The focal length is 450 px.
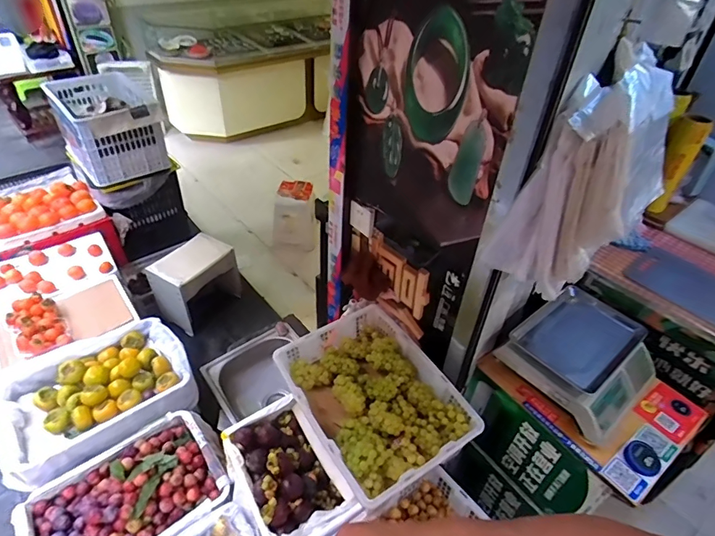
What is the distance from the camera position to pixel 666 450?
1.108 m

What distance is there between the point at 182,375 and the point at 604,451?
3.991 ft

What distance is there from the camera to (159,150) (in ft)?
6.892

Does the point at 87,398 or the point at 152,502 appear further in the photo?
the point at 87,398

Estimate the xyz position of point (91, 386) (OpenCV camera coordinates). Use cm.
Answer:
(-82.6, 36.9, 138.8)

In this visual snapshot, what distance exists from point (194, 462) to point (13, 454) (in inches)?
19.98

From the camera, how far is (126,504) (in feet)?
3.792

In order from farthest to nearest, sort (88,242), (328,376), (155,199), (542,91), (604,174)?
(155,199), (88,242), (328,376), (604,174), (542,91)

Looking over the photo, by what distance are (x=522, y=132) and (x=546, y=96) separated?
89mm

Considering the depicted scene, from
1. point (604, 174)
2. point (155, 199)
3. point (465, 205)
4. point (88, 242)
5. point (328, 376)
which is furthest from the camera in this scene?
point (155, 199)

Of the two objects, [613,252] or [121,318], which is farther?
[121,318]

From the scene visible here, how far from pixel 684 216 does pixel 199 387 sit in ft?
5.724

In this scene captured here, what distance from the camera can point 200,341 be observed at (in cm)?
205.2

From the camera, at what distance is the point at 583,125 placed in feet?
2.461

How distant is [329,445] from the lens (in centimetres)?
105.8

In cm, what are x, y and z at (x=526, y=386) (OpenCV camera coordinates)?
(44.8, 31.2, 118.2)

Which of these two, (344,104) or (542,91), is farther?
(344,104)

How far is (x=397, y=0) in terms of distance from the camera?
945 millimetres

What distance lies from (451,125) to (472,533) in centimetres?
78.7

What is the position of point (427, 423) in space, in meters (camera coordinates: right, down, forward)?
(0.177, 0.391, 1.128)

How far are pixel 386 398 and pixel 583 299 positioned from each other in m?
0.658

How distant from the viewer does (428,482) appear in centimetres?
119.5

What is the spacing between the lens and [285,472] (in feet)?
3.784
